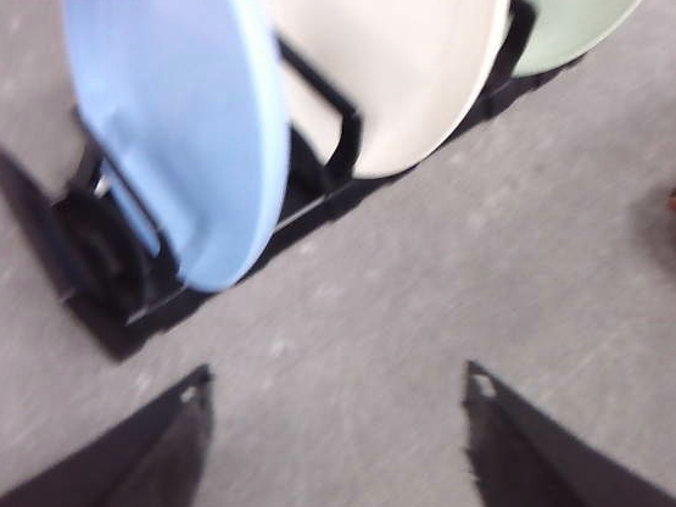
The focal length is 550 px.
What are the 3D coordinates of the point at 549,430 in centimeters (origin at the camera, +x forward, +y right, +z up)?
(9.8, 3.7, -3.1)

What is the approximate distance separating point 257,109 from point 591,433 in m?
0.242

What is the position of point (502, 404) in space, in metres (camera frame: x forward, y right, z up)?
(0.108, 0.032, -0.029)

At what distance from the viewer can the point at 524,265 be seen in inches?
13.77

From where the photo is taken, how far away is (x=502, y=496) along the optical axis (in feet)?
0.342

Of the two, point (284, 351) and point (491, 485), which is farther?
point (284, 351)

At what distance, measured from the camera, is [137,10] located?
1.013ft

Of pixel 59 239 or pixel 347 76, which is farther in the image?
pixel 347 76

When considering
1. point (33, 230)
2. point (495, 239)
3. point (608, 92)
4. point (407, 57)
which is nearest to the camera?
point (33, 230)

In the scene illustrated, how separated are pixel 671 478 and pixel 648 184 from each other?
0.194 m

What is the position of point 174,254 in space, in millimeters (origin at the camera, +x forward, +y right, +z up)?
(291, -86, 0)

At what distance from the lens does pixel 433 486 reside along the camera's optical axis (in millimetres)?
285

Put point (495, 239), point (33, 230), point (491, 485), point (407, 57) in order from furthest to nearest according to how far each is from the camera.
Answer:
1. point (495, 239)
2. point (407, 57)
3. point (33, 230)
4. point (491, 485)

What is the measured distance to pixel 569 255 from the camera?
1.158 ft

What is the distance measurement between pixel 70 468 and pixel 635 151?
0.418m

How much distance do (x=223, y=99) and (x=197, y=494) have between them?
7.85 inches

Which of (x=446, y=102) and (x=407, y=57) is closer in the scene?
(x=446, y=102)

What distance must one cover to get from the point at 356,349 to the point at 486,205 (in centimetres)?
13.6

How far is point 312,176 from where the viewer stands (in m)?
0.354

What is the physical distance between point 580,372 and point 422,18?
223 millimetres

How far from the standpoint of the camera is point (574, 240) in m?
0.359

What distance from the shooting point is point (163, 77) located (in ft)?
1.023

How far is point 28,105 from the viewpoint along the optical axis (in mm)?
426
